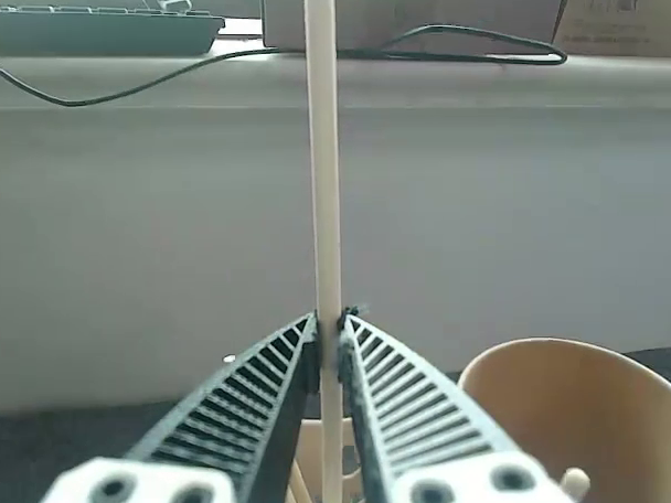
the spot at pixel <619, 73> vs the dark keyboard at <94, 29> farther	the spot at pixel <619, 73>
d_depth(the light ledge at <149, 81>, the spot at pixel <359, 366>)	178 millimeters
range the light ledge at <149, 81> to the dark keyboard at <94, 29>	40 millimeters
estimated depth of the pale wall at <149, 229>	359 millimeters
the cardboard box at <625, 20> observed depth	387 millimeters
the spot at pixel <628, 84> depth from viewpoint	340 millimeters
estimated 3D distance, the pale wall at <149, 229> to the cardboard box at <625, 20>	396 millimeters
